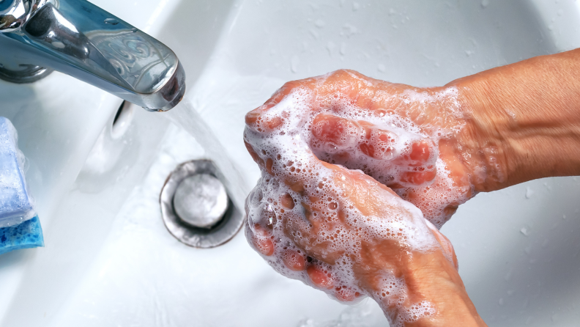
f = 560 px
Exceeds 10cm in width: the drain cover? nope
At what distance from the camera does the drain cover appear? (Unit: cm) Just the number. 39.1
